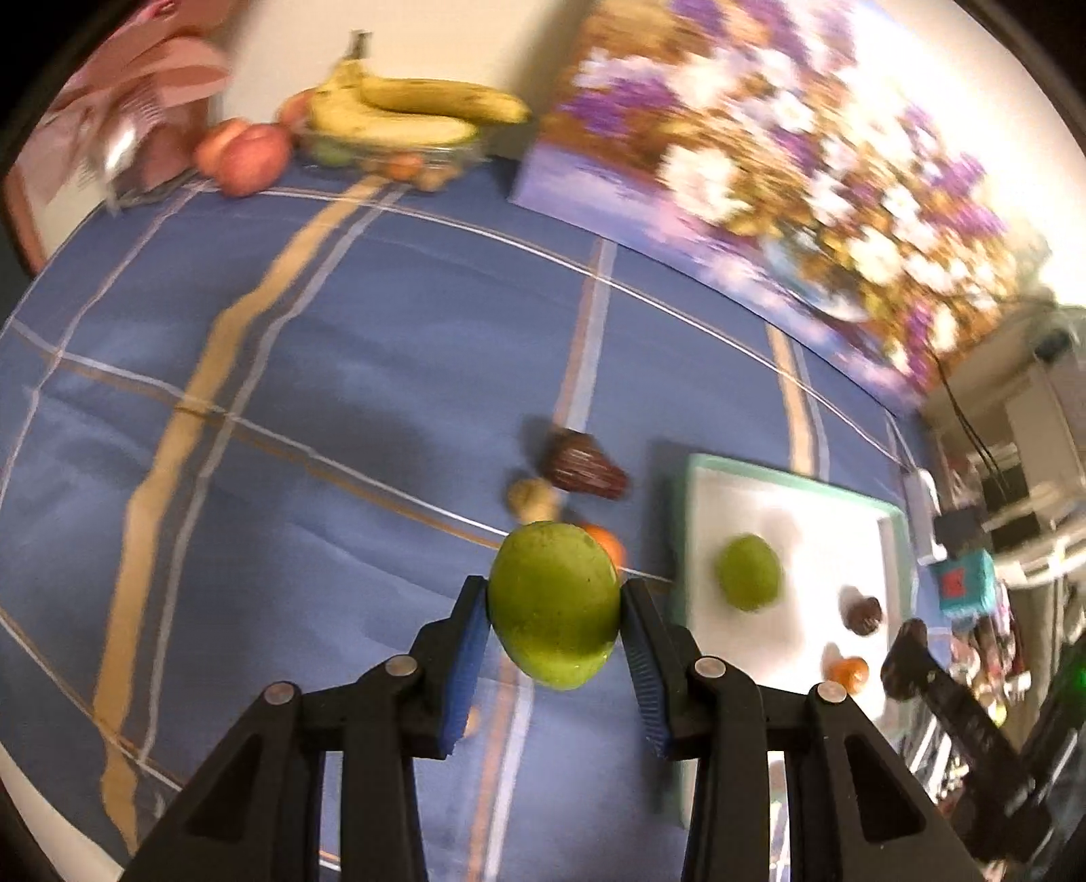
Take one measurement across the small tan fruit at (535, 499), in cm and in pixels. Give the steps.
Real size ≈ 2.7 cm
Endpoints: (506, 503), (559, 496)
Size in pixels = sqrt((559 - 506)^2 + (503 - 496)^2) = 53 px
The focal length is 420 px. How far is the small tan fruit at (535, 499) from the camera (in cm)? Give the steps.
Depth = focal length * real size / size in pixels = 420 * 2.7 / 53 = 21.4 cm
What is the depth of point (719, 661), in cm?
7.5
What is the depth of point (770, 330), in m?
0.368
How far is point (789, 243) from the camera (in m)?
0.299
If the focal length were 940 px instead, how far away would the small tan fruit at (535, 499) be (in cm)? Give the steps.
Depth = focal length * real size / size in pixels = 940 * 2.7 / 53 = 47.9 cm
